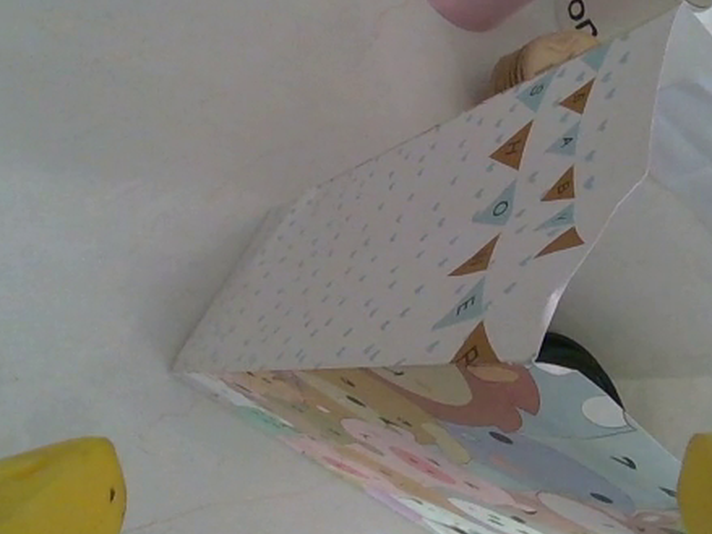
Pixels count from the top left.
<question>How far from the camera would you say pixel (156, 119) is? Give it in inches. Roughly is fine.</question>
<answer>~14 inches.</answer>
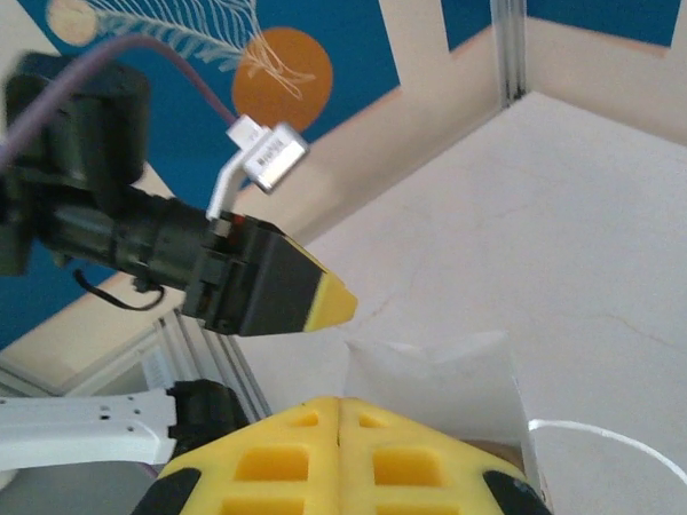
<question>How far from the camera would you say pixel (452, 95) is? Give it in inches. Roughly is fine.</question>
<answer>~33 inches.</answer>
